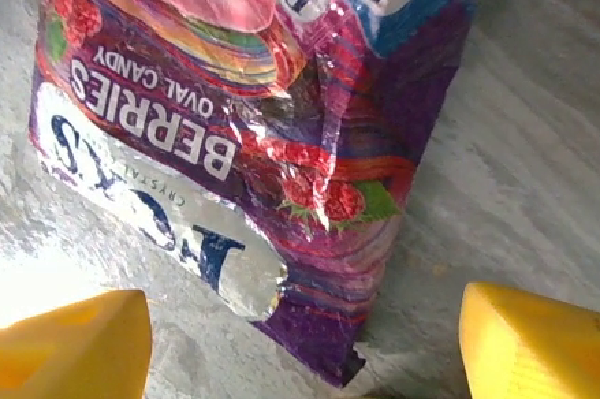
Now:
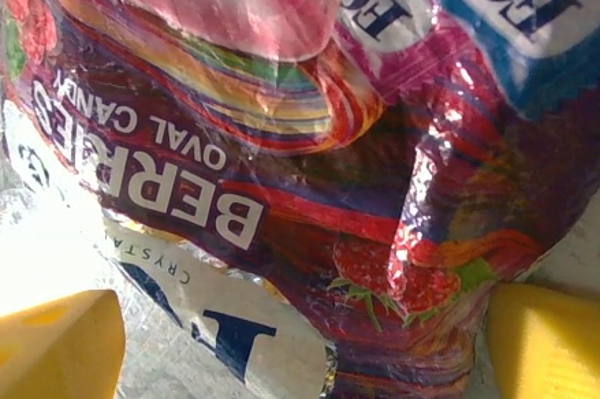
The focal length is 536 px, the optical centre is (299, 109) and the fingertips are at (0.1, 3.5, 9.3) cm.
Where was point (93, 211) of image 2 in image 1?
[118, 151]
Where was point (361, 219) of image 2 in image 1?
[297, 148]
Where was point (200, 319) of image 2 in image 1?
[190, 231]
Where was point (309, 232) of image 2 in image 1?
[266, 165]
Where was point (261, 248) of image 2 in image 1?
[234, 180]
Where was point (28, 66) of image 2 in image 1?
[68, 50]
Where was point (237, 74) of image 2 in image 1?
[221, 44]
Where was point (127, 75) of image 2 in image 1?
[152, 48]
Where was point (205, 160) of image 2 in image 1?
[199, 110]
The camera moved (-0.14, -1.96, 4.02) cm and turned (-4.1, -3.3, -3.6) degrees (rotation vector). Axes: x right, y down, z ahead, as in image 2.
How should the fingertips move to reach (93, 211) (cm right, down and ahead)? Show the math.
Match in image 1: (118, 151)
Lens distortion: small
With the camera's turn undone = (118, 151) rotated by (4.1, 3.3, 3.6) degrees = (151, 102)
Disparity in y = 102 - 211 = -109 px
Pixels from centre = 102 - 109 = -7 px
Depth = (focal length × move down - pixels from centre × move ahead) / disparity = (536 × (-1.96) - (-7) × 4.02) / (-109) = (-1050.56 - (-28.14)) / (-109) = -1022.42 / (-109) = 9.4 cm
Right of the camera = (x - centre x) × depth / focal length = (93 - 299) × 9.4 / 536 = -3.6 cm
Down from the camera = (y - centre y) × depth / focal length = (211 - 109) × 9.4 / 536 = 1.8 cm
From the fingertips = (right, down, depth) - fingertips = (-3.6, 1.8, 9.4) - (0.1, 3.5, 9.3) = (-3.7, -1.7, 0.1) cm
Between the fingers? maybe
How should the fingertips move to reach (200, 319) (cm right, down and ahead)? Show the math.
Match in image 1: (190, 231)
Lens distortion: small
With the camera's turn undone = (190, 231) rotated by (4.1, 3.3, 3.6) degrees = (217, 184)
Disparity in y = 184 - 319 = -135 px
Pixels from centre = 184 - 109 = 75 px
Depth = (focal length × move down - pixels from centre × move ahead) / disparity = (536 × (-1.96) - 75 × 4.02) / (-135) = (-1050.56 - 301.5) / (-135) = -1352.06 / (-135) = 10.0 cm
Right of the camera = (x - centre x) × depth / focal length = (200 - 299) × 10.0 / 536 = -1.8 cm
Down from the camera = (y - centre y) × depth / focal length = (319 - 109) × 10.0 / 536 = 3.9 cm
From the fingertips = (right, down, depth) - fingertips = (-1.8, 3.9, 10.0) - (0.1, 3.5, 9.3) = (-1.9, 0.4, 0.7) cm
Between the fingers? yes
